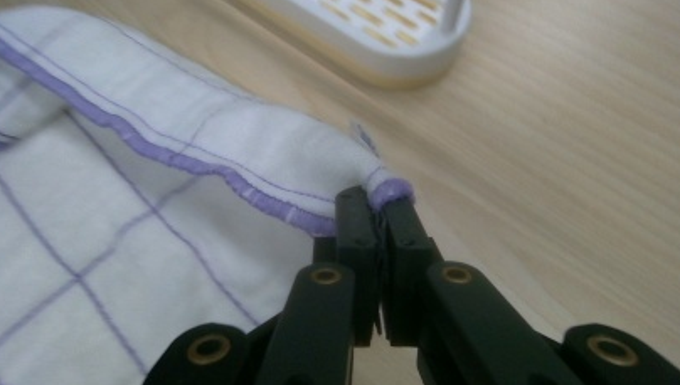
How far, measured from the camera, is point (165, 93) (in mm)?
166

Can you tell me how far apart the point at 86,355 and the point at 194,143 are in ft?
0.329

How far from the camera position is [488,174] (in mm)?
174

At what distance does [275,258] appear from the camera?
0.527ft

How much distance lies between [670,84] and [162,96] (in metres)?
0.251

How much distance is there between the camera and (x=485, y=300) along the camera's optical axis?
63mm

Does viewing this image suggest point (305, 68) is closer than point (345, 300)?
No

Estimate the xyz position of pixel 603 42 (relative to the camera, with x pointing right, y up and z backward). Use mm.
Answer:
(144, 82, -200)

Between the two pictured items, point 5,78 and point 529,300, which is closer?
point 529,300

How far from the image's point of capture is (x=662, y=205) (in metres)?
0.165

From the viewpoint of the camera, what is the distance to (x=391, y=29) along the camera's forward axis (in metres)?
0.194

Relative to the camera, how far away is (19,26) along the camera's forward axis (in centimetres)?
16.4

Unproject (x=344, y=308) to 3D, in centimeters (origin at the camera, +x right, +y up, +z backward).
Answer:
(0.1, -1.9, -6.1)

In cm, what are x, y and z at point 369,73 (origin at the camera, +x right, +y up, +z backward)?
(1.5, 6.1, -18.7)

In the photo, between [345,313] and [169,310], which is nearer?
[345,313]

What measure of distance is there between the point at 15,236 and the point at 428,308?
19.8 centimetres

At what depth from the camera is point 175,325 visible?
0.153 m

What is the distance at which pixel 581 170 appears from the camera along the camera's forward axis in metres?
0.173

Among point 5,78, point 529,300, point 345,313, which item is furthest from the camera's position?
point 5,78

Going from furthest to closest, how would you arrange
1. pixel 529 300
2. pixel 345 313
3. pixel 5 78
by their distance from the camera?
1. pixel 5 78
2. pixel 529 300
3. pixel 345 313

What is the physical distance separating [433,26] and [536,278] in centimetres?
13.4

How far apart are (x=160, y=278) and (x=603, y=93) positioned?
0.234 metres
